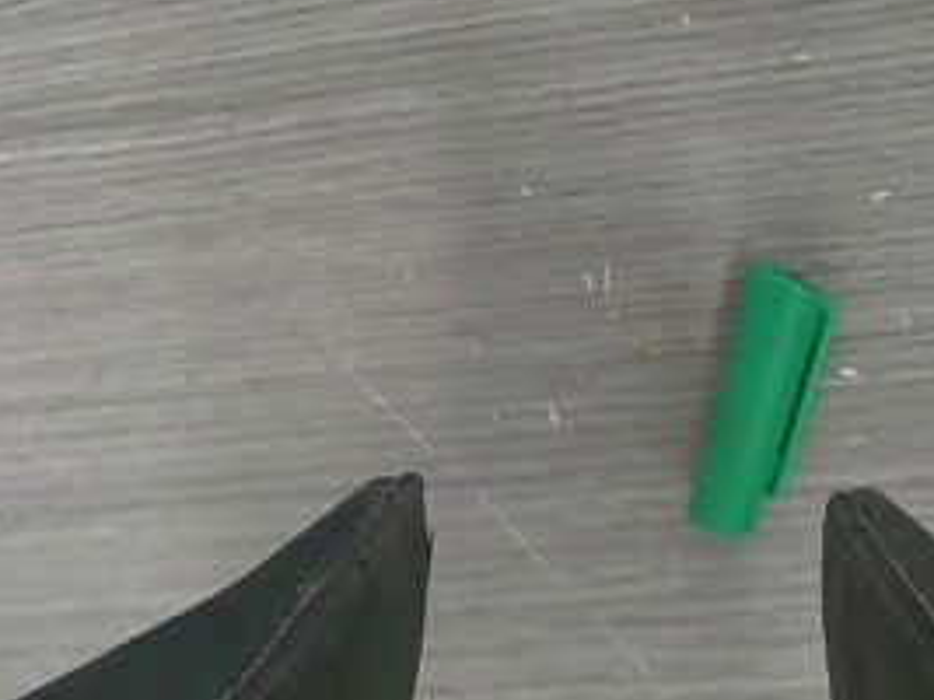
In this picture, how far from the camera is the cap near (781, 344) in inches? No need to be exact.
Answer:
Approximately 8 inches.
